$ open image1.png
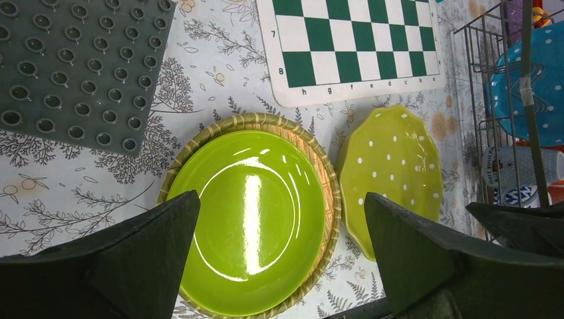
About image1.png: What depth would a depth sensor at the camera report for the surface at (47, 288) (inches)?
2.2

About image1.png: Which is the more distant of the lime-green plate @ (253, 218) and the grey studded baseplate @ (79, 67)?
lime-green plate

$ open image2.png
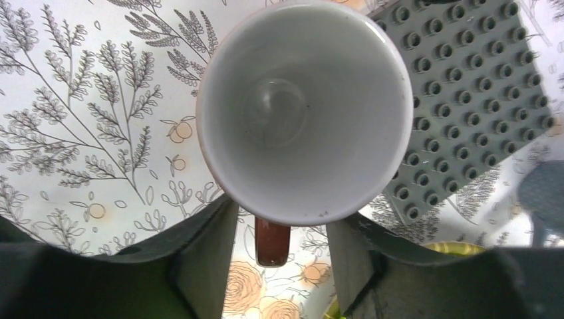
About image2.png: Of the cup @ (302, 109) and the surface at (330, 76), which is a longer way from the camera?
cup @ (302, 109)

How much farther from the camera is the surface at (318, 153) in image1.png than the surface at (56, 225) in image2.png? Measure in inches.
4.7

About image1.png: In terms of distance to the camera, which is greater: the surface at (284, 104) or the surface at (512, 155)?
surface at (512, 155)

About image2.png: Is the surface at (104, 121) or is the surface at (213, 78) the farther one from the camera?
surface at (104, 121)

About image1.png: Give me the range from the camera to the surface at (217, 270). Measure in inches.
9.0

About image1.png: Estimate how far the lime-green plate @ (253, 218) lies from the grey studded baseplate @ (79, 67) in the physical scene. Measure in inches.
6.7

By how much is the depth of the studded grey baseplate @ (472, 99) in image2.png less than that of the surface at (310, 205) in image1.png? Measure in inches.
3.8

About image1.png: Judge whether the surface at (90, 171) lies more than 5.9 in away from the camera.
yes

